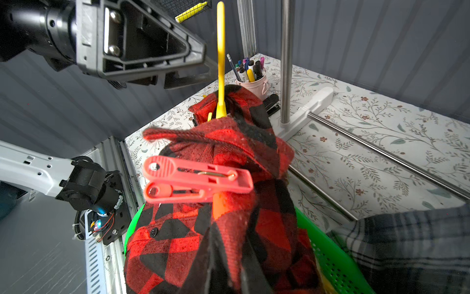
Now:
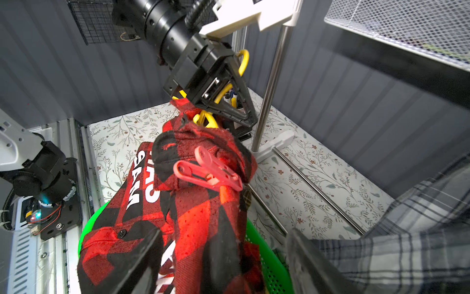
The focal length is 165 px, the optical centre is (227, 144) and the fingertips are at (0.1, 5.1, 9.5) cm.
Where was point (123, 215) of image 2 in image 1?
[155, 214]
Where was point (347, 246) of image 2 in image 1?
[443, 219]
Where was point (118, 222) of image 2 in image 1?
[151, 220]
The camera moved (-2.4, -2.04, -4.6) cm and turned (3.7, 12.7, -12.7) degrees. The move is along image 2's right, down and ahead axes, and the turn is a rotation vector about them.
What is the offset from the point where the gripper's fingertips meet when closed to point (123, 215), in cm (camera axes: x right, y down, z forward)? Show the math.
Match in image 1: (155, 214)
Lens distortion: small
Corrected for the turn = (155, 214) rotated by (-3.7, -12.7, 12.7) degrees = (84, 213)
Parallax in x = 84 − 123 = -39 px
Pixels from centre = 84 − 227 = -143 px
Depth = (focal length × move right − pixels from centre × move ahead) / parallax = (165 × (-2.4) − (-143) × (-4.6)) / (-39) = (-396 − 657.8) / (-39) = -1053.8 / (-39) = 27.0 cm
Right of the camera ≈ -17.1 cm
Down from the camera ≈ 10.9 cm
From the fingertips = (right, down, depth) − fingertips = (-17.1, 10.9, 27.0) − (0.1, 5.1, 9.5) = (-17.2, 5.8, 17.5) cm
Would closing now pinch that exact spot? no
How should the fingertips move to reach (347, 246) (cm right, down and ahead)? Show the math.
Match in image 1: (443, 219)
Lens distortion: small
Corrected for the turn = (443, 219) rotated by (-3.7, -12.7, 12.7) degrees = (353, 250)
Parallax in x = 353 − 347 = 6 px, too small to triangulate
Estimated depth ≈ 20.6 cm
Right of the camera ≈ 15.0 cm
Down from the camera ≈ 11.9 cm
From the fingertips = (right, down, depth) − fingertips = (15.0, 11.9, 20.6) − (0.1, 5.1, 9.5) = (14.9, 6.8, 11.1) cm
Would closing now pinch that exact spot? no
